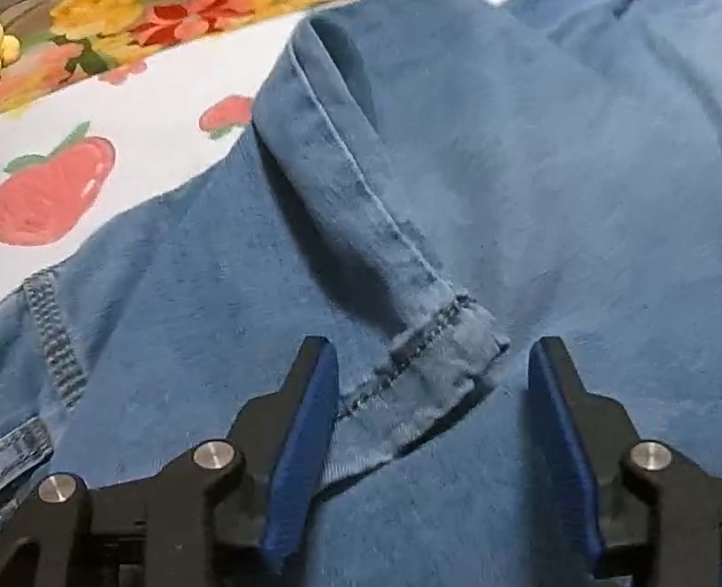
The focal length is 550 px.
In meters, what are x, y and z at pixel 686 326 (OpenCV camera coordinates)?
(0.098, 0.013, 0.146)

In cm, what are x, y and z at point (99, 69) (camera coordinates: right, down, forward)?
(-44.0, -34.6, 77.1)

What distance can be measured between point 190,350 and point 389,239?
0.059 meters

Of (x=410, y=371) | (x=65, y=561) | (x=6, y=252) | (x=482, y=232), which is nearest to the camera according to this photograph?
(x=65, y=561)

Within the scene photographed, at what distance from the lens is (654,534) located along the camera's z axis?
0.204 feet

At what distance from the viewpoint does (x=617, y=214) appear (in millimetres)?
168

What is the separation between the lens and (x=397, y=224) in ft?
0.441

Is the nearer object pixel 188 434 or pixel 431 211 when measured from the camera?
pixel 188 434

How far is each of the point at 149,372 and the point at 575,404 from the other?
4.06 inches

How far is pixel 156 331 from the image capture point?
0.468 feet

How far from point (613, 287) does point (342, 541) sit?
4.23 inches

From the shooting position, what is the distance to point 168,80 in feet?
0.931

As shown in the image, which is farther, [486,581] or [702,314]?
[702,314]

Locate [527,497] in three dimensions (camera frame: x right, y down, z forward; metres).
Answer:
(0.036, 0.047, 0.115)

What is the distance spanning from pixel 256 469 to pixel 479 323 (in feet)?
0.214

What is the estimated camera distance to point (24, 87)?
0.765m

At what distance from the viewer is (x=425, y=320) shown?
12.8 cm

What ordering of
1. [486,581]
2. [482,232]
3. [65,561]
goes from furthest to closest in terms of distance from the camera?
[482,232]
[486,581]
[65,561]

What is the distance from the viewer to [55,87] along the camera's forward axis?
751 mm

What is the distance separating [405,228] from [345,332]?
0.030 m

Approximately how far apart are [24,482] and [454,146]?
0.174 m

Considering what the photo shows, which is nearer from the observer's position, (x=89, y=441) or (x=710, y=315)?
(x=89, y=441)

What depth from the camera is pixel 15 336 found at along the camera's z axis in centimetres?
15.0
